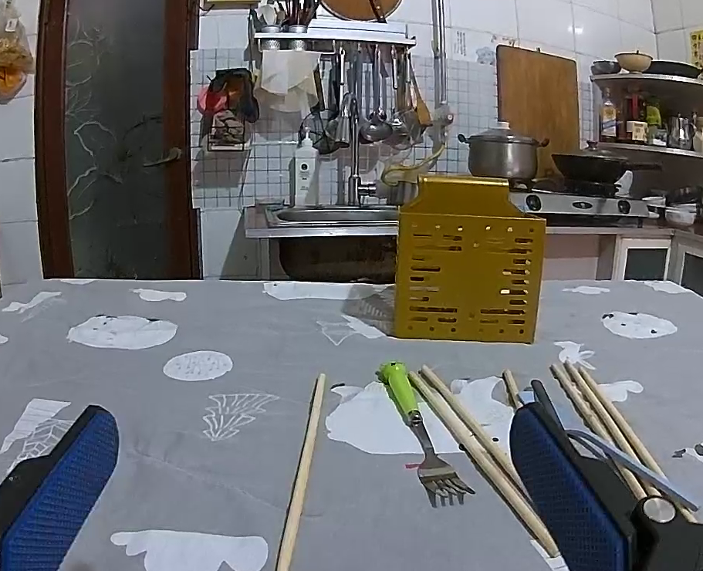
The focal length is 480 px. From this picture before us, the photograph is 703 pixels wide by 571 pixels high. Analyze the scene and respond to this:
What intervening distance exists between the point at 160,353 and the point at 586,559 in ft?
1.361

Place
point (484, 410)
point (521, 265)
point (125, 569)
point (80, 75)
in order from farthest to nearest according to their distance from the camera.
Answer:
point (80, 75) → point (521, 265) → point (484, 410) → point (125, 569)

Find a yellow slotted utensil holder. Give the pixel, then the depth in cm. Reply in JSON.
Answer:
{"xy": [470, 279], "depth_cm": 46.5}

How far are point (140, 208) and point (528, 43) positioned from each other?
173.9 centimetres

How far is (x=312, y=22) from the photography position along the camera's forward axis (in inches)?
60.60

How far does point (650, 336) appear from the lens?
46.9cm

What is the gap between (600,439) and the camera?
0.275 metres

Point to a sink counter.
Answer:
(335, 217)

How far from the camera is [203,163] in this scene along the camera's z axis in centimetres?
162.8

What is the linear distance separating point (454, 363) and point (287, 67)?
133.5cm

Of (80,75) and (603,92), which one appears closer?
(80,75)

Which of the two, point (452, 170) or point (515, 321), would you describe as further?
point (452, 170)

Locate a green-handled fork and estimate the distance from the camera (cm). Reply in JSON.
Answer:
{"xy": [420, 430], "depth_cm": 31.5}

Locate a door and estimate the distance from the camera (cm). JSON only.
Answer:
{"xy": [119, 109], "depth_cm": 152.2}

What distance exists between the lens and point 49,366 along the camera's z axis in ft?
1.186

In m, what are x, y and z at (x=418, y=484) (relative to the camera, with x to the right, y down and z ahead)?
(0.040, 0.114, 0.256)

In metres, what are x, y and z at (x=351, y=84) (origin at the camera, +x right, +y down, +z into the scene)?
(0.009, -0.721, 1.611)

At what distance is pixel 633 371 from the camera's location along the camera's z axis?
0.394 meters

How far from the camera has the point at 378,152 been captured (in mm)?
1708

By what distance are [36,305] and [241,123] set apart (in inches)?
45.38

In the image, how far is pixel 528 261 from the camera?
0.460 meters
